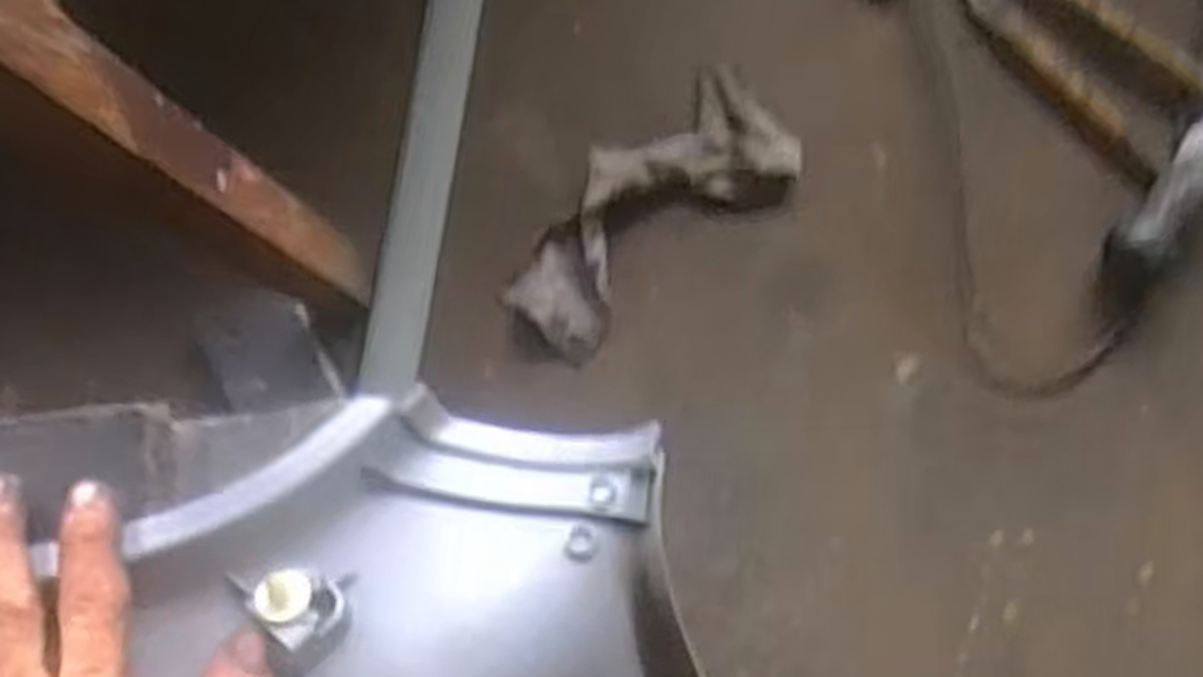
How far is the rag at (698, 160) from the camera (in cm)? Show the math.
Endpoints: (518, 314), (766, 108)
Actual size ≈ 22.0 cm
Apparent size = √((766 − 518)² + (314 − 108)²) = 322 px
Focal length ≈ 1260 px
Depth = focal length × actual size ÷ apparent size = 1260 × 22.0 ÷ 322 = 86.1 cm
